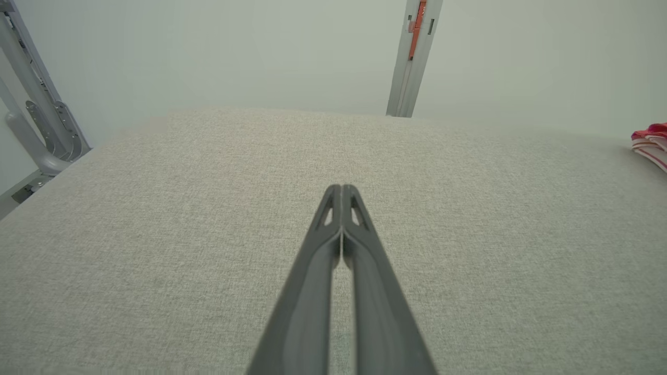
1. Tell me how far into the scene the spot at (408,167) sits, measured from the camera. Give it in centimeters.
30.8 cm.
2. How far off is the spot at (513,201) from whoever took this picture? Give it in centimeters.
27.1 cm.
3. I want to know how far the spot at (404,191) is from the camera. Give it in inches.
10.7 in.
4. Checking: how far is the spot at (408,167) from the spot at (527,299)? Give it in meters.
0.169 m.
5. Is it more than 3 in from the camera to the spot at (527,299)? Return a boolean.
True
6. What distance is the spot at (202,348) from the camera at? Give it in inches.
6.1 in.
